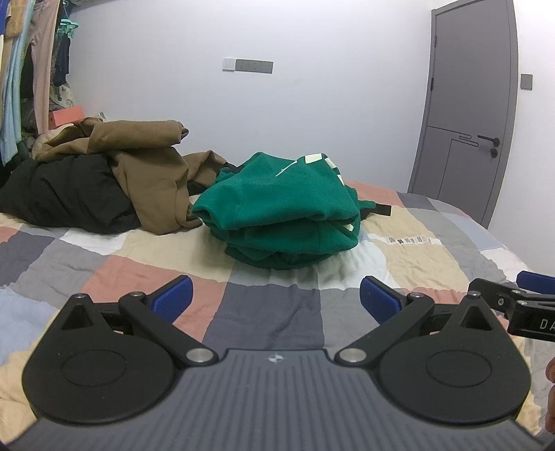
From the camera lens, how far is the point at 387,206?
781 mm

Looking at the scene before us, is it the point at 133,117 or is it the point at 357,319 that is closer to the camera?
the point at 357,319

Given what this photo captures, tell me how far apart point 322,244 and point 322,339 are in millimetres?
151

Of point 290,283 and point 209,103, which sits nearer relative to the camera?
point 290,283

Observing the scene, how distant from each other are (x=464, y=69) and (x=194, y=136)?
205.2cm

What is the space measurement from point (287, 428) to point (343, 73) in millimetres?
2027

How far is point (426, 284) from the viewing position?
46.8 centimetres

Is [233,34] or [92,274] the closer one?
[92,274]

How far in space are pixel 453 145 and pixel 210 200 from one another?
1809mm

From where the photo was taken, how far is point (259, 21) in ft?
4.791

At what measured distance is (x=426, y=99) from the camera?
176.4 cm

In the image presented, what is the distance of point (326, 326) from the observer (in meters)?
0.352

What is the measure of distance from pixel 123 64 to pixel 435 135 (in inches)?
97.54

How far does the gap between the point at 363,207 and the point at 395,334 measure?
2.250 feet

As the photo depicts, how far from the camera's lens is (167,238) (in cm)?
50.5

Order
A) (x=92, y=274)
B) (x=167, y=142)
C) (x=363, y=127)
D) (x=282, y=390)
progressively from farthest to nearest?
(x=363, y=127) → (x=167, y=142) → (x=92, y=274) → (x=282, y=390)

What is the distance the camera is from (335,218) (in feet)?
1.345

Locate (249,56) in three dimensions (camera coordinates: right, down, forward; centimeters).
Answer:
(-21.7, -116.4, 156.3)

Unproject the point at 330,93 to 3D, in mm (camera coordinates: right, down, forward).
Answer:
(361, -930, 1713)

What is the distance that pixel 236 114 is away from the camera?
5.643 ft

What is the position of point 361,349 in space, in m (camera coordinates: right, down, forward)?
(0.022, 0.035, 0.064)

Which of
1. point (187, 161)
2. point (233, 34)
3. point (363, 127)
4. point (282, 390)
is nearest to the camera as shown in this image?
point (282, 390)

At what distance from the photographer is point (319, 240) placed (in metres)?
0.414
